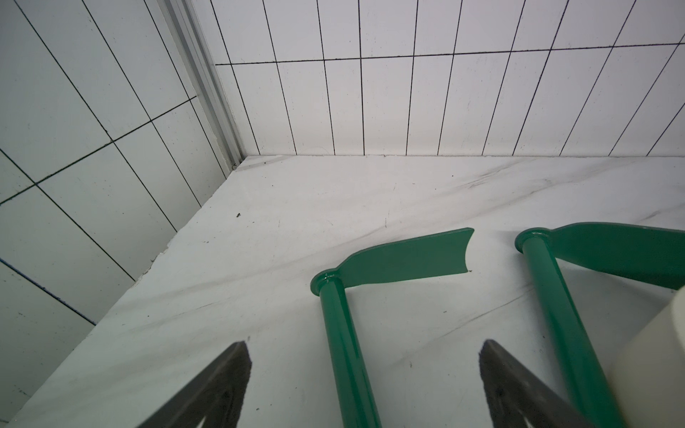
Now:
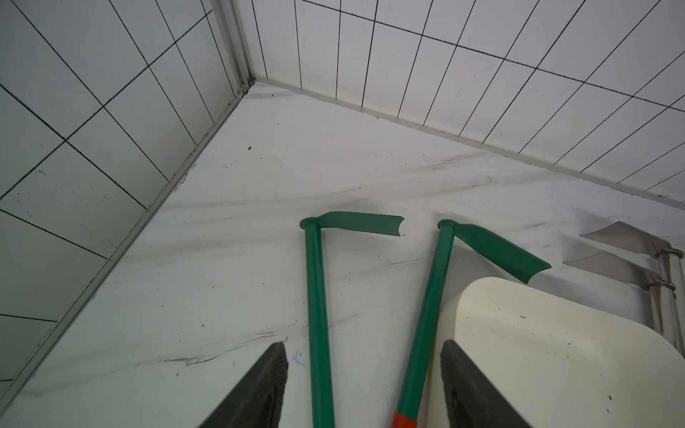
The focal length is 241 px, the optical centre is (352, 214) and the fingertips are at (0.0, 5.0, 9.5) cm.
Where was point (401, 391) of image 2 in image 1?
out of view
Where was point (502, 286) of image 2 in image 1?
out of view
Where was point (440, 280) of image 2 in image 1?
[571, 321]
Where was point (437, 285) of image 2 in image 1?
[572, 329]
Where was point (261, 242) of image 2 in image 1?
[254, 332]
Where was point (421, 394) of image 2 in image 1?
out of view
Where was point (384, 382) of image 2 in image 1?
out of view
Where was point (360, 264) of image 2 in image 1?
[420, 333]
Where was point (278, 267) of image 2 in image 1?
[285, 370]
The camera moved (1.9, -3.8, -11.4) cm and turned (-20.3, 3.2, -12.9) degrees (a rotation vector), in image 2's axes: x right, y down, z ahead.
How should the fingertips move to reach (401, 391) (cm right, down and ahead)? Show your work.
In image 1: out of view, so can't triangulate
Depth by eye ≈ 25.6 cm
Right of the camera ≈ 5.1 cm
Down from the camera ≈ 17.7 cm
From the fingertips = (right, down, depth) − fingertips = (5.1, 17.7, 25.6) − (0.0, 5.0, 9.5) = (5.1, 12.7, 16.1) cm
Between the fingers? no
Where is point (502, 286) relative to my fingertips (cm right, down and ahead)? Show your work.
In image 1: out of view, so can't triangulate
Depth by eye ≈ 26.5 cm
Right of the camera ≈ 16.4 cm
Down from the camera ≈ 7.4 cm
From the fingertips = (right, down, depth) − fingertips = (16.4, 7.4, 26.5) − (0.0, 5.0, 9.5) = (16.4, 2.4, 17.0) cm
Between the fingers? no
